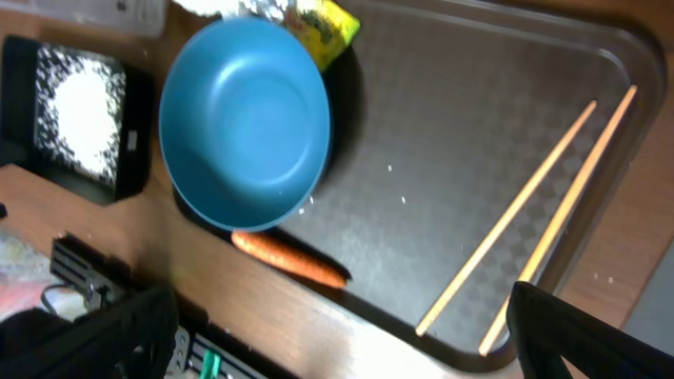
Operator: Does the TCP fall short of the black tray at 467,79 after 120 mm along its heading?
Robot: Yes
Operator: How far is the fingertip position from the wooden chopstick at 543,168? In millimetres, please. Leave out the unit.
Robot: 252
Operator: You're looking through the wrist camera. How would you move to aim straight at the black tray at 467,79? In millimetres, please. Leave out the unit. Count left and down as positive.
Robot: [-111, -35]
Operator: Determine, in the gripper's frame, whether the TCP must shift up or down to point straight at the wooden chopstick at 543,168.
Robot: down
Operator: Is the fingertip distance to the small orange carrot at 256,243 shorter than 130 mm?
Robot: No
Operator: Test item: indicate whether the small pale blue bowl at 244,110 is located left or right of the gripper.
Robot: left
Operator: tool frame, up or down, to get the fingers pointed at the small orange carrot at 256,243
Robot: down
